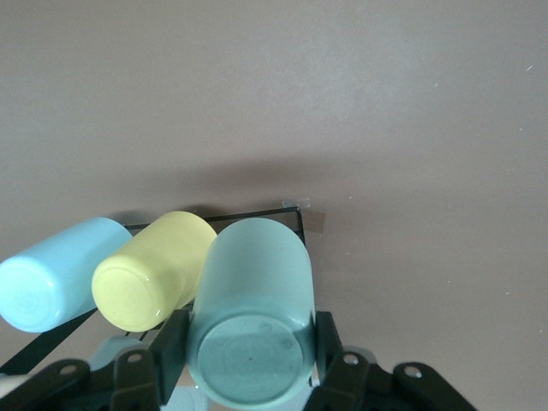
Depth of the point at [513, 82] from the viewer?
Roughly 0.319m.
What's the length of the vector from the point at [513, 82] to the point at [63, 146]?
Roughly 0.465m.
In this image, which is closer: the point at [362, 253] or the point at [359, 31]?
The point at [359, 31].
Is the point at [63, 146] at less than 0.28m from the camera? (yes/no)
No.
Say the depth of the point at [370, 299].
Roughly 0.384m.
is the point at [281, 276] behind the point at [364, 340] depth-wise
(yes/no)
No.
